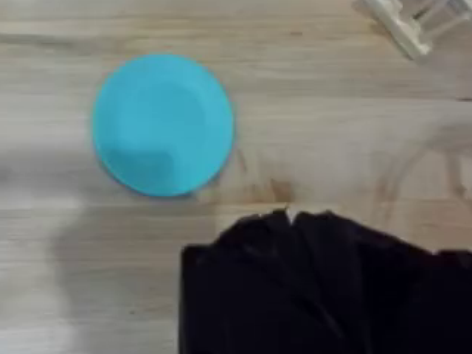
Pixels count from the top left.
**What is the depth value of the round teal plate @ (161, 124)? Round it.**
Depth: 43 centimetres.

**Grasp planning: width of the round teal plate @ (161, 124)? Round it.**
12 centimetres wide.

